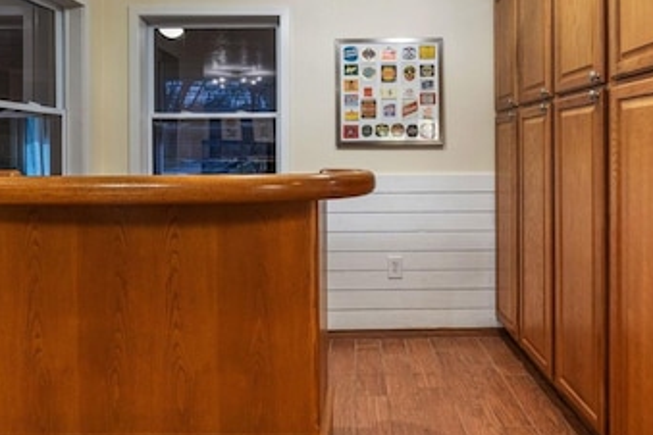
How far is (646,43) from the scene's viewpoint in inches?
59.5

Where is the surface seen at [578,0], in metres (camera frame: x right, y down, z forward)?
(0.89, -0.77, 1.94)

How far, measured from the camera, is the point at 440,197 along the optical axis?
3277 mm

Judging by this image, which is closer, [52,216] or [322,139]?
[52,216]

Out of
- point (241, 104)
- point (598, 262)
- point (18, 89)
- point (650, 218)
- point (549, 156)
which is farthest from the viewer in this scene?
point (241, 104)

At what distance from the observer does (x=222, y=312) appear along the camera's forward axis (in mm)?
1762

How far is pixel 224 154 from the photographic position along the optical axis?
349cm

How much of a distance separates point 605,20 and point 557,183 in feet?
2.29

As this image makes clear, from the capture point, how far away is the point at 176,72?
135 inches

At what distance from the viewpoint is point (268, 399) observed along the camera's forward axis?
5.88 ft

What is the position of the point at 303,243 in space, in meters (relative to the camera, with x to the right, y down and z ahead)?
(-0.06, 0.07, 1.72)

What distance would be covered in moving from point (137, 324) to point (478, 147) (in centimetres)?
216

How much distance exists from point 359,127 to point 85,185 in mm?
1961

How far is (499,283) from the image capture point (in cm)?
321

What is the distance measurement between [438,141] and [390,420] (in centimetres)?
153

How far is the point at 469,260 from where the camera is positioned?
130 inches

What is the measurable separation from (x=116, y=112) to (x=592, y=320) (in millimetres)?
2685

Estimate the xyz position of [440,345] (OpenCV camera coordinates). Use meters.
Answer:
(0.62, 0.68, 3.23)

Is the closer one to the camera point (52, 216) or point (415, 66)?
point (52, 216)

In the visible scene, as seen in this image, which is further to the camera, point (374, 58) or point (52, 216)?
point (374, 58)

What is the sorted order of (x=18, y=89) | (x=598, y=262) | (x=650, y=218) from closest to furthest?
(x=650, y=218) < (x=598, y=262) < (x=18, y=89)

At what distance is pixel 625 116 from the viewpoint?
5.47ft

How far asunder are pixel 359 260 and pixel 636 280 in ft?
6.00
